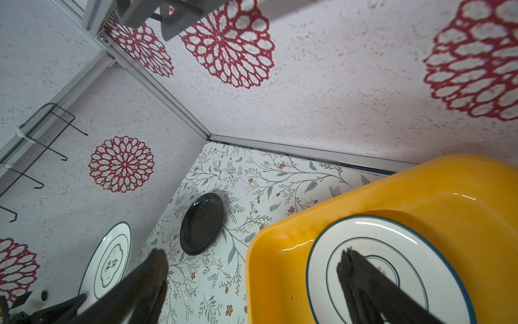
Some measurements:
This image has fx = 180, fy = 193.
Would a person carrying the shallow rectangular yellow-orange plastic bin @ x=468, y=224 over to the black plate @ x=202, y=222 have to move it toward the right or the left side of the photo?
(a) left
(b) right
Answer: a
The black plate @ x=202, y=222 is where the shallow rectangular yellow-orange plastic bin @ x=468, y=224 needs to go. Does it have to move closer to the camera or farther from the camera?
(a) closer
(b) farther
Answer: b
